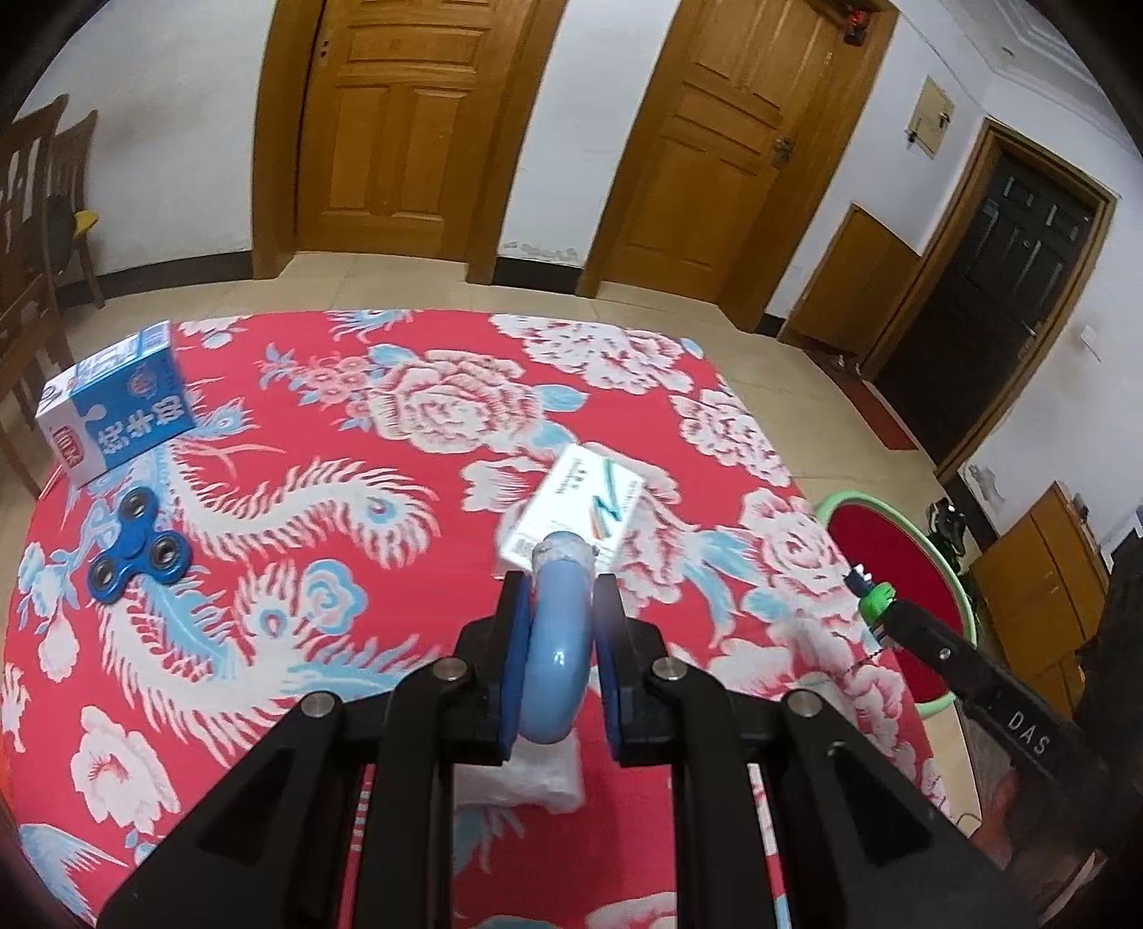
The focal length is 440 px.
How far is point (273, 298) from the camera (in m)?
1.24
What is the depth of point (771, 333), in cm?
208.5
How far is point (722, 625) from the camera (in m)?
0.22
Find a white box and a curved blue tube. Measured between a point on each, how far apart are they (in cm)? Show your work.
White box: at (592, 501), depth ≈ 22.7 cm
Curved blue tube: at (558, 642), depth ≈ 9.3 cm
Gap across the image ≈ 2.8 cm
Depth gap = 22.7 - 9.3 = 13.4 cm
Straight-line distance = sqrt(gap across the image^2 + depth gap^2) = sqrt(2.8^2 + 13.4^2) = 13.7 cm
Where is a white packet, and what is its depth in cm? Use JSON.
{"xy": [524, 778], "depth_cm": 12.3}
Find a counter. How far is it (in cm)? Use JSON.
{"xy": [356, 572], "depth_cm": 18.6}
